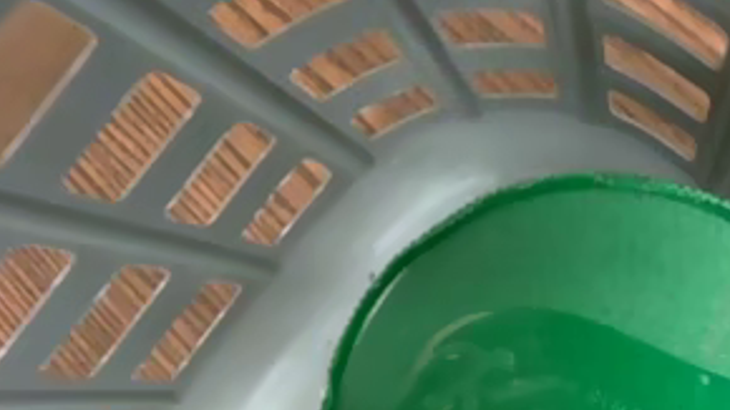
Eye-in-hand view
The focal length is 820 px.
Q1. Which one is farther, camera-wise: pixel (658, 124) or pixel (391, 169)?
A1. pixel (391, 169)

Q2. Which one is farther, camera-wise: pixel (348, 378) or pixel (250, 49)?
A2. pixel (250, 49)

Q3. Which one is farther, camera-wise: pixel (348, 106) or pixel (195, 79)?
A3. pixel (348, 106)

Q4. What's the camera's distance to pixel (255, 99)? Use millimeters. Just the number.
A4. 142

